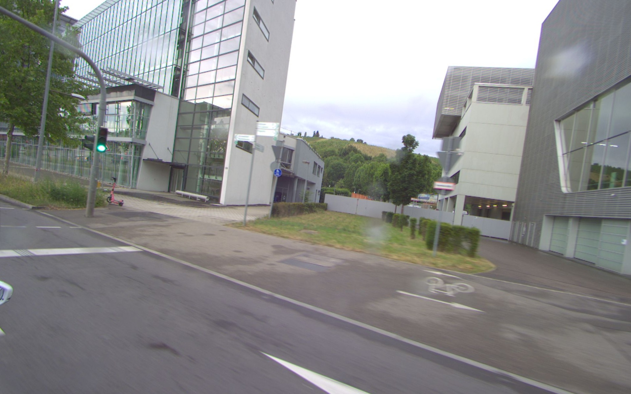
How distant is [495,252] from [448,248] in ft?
25.1

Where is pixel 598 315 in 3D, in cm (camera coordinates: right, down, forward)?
(518, 193, 596)

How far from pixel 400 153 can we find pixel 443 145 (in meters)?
21.4

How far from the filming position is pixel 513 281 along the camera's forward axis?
8004 mm

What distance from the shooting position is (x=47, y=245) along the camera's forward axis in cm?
669

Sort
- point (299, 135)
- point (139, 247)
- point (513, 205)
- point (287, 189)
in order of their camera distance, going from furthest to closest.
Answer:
1. point (287, 189)
2. point (299, 135)
3. point (513, 205)
4. point (139, 247)

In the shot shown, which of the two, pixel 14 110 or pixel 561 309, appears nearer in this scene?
pixel 561 309

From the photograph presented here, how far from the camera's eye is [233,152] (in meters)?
26.2

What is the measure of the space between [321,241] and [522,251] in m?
18.4

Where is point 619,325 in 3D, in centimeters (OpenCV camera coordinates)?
(514, 196, 550)

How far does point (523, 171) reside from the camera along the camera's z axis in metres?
35.5

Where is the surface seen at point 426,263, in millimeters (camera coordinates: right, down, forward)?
(3033, 1538, 8973)

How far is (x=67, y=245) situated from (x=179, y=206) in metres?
12.7

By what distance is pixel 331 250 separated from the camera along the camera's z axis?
9683mm

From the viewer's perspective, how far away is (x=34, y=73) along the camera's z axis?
16.7 meters

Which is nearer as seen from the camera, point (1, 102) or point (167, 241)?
point (167, 241)

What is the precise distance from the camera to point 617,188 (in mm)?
19101

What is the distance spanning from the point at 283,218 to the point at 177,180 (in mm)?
16751

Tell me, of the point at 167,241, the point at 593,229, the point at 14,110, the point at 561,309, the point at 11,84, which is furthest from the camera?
the point at 593,229

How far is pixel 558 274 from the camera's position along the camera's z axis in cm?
1284

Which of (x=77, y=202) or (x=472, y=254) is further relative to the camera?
(x=77, y=202)

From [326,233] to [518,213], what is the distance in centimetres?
3056

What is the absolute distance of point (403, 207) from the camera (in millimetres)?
32190
